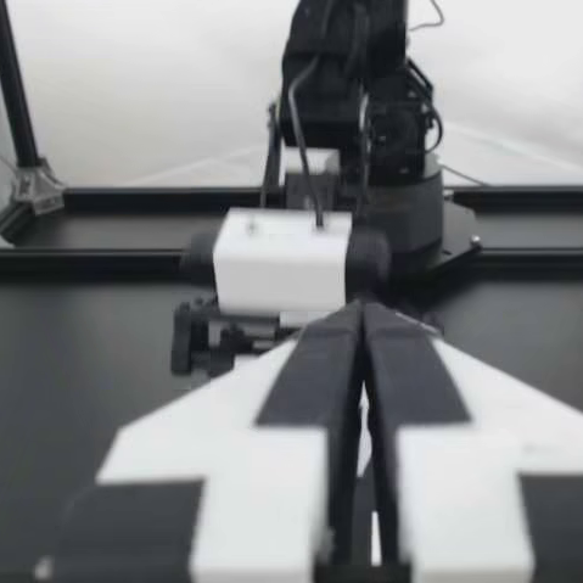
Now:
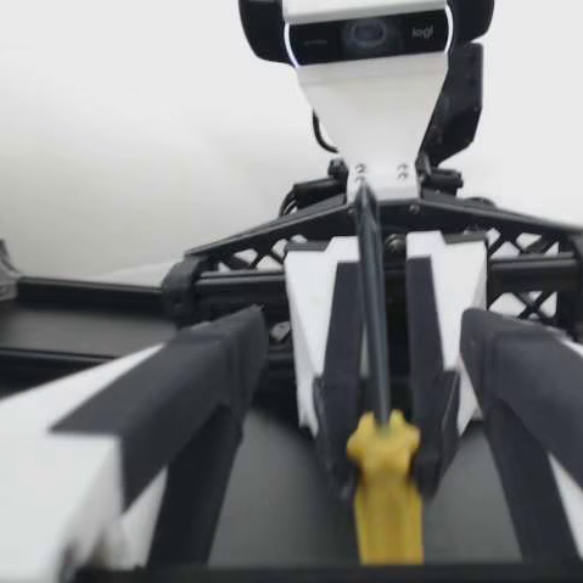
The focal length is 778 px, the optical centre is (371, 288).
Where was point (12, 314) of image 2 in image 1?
[65, 222]
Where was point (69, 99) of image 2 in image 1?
[86, 22]
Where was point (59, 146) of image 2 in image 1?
[82, 67]
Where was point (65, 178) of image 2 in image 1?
[91, 95]
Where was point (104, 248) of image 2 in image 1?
[134, 156]
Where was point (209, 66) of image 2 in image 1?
out of view
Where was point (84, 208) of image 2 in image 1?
[112, 122]
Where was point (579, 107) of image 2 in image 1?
out of view
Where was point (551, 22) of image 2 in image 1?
out of view
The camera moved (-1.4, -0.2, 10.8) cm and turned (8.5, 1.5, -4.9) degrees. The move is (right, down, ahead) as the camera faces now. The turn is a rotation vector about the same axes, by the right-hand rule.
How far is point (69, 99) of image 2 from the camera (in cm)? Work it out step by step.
Match in image 1: (86, 22)
Lens distortion: small
With the camera's turn undone = (86, 22) rotated by (-8.5, -1.5, 4.9) degrees = (93, 120)
Shift in x = 93 - 69 = 24 px
Pixels from centre = 93 - 371 = -278 px
Depth = (focal length * move right - pixels from centre * move ahead) / shift = (778 * (-1.4) - (-278) * 10.8) / 24 = (-1089.2 - (-3002.4)) / 24 = 1913.2 / 24 = 79.7 cm
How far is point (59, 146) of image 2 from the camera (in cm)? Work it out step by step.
Match in image 1: (82, 67)
Lens distortion: small
With the camera's turn undone = (82, 67) rotated by (-8.5, -1.5, 4.9) degrees = (83, 162)
Shift in x = 83 - 59 = 24 px
Pixels from centre = 83 - 371 = -288 px
Depth = (focal length * move right - pixels from centre * move ahead) / shift = (778 * (-1.4) - (-288) * 10.8) / 24 = (-1089.2 - (-3110.4)) / 24 = 2021.2 / 24 = 84.2 cm
